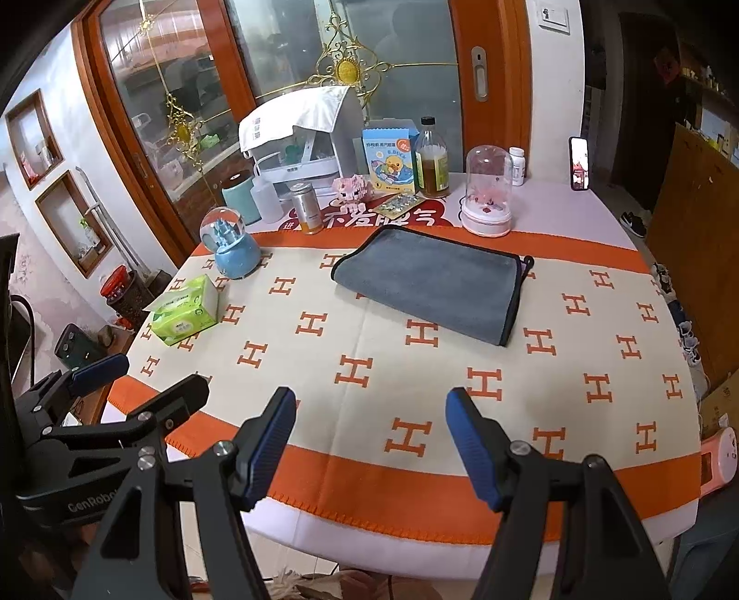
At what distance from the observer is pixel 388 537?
0.239 m

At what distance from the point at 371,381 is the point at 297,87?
2.710 feet

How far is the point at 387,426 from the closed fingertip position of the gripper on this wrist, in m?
0.217

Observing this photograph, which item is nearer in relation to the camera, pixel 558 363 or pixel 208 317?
pixel 558 363

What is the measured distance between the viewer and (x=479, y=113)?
22.49 inches

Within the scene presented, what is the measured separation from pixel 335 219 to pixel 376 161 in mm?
185

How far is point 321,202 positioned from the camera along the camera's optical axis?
2.308 feet

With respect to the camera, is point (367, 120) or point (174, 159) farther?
point (174, 159)

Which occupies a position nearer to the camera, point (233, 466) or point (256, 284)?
point (233, 466)

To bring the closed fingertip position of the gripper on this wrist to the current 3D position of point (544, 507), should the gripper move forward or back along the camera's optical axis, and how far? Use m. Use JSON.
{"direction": "back", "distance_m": 0.076}

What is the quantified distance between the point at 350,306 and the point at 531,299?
0.965ft

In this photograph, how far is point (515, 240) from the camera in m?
0.489

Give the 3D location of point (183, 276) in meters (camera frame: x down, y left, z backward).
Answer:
(-0.107, 0.490, -0.620)

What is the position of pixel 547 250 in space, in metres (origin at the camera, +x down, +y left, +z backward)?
(-0.130, -0.342, -0.461)

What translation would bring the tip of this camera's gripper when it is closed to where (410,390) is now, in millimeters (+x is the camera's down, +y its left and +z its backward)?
(55, -49, -219)

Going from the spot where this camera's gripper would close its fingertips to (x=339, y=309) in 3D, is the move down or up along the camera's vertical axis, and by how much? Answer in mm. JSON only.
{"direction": "up", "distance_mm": 49}

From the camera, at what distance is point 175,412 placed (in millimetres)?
104

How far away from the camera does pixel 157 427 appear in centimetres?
8.9

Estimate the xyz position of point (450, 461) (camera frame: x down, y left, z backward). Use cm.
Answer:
(16.4, -9.0, -28.4)

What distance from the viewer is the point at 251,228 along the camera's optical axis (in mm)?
689

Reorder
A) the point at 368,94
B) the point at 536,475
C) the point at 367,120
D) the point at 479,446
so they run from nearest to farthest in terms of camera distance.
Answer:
1. the point at 536,475
2. the point at 479,446
3. the point at 368,94
4. the point at 367,120

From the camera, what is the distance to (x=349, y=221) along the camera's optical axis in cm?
61.2

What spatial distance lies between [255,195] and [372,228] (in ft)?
1.052

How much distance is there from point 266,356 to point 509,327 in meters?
0.360

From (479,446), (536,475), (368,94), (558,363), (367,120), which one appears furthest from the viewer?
(367,120)

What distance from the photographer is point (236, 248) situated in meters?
0.514

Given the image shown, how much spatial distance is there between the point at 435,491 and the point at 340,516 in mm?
111
